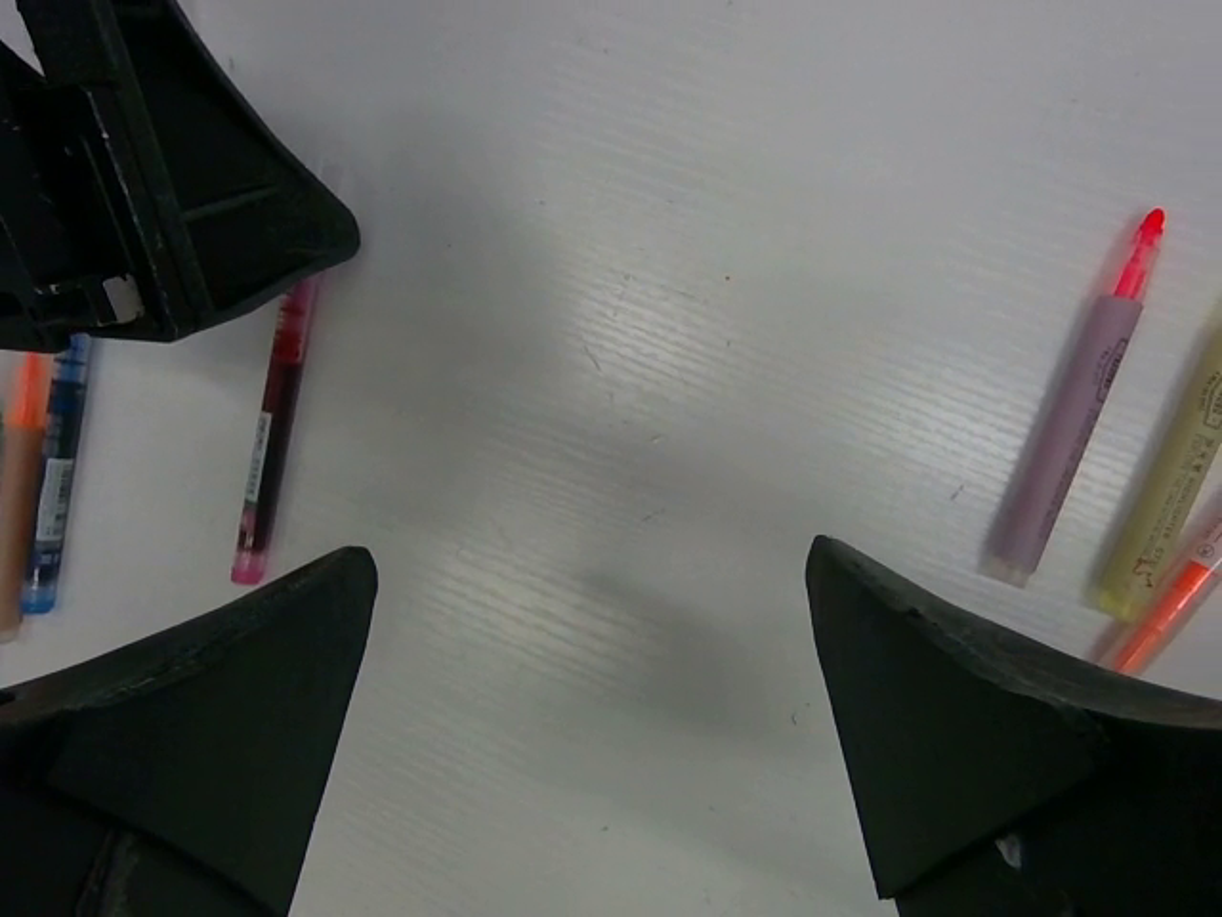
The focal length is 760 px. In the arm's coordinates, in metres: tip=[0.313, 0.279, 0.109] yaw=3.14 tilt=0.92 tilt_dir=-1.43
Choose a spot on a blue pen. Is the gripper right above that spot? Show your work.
Blue pen: at (65, 409)
Where the gripper would land: (650, 536)
Error right in the image ≈ -0.204 m
Error up in the image ≈ 0.046 m
Image right, in the arm's axes = (cos(yaw), sin(yaw)) = (cos(3.14), sin(3.14)) = (-1.000, 0.002)
Image up, in the arm's axes = (-sin(yaw), cos(yaw)) = (-0.002, -1.000)
Move = error right × image right + error up × image up = -0.204 × (-1.000, 0.002) + 0.046 × (-0.002, -1.000) = (0.204, -0.046) m
New position = tip + move = (0.313, 0.279) + (0.204, -0.046) = (0.517, 0.233) m
Distance to move = √(0.204² + (-0.046)²) = 0.209 m
Lined up (within 0.02 m)? 0.209 ≥ 0.02, so no
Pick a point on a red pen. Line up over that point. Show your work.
Red pen: at (273, 430)
Where the gripper would land: (650, 536)
Error right in the image ≈ -0.124 m
Error up in the image ≈ 0.036 m
Image right, in the arm's axes = (cos(yaw), sin(yaw)) = (cos(3.14), sin(3.14)) = (-1.000, 0.002)
Image up, in the arm's axes = (-sin(yaw), cos(yaw)) = (-0.002, -1.000)
Move = error right × image right + error up × image up = -0.124 × (-1.000, 0.002) + 0.036 × (-0.002, -1.000) = (0.124, -0.036) m
New position = tip + move = (0.313, 0.279) + (0.124, -0.036) = (0.437, 0.243) m
Distance to move = √(0.124² + (-0.036)²) = 0.129 m
Lined up before moving (within 0.02 m)? 0.129 ≥ 0.02, so no
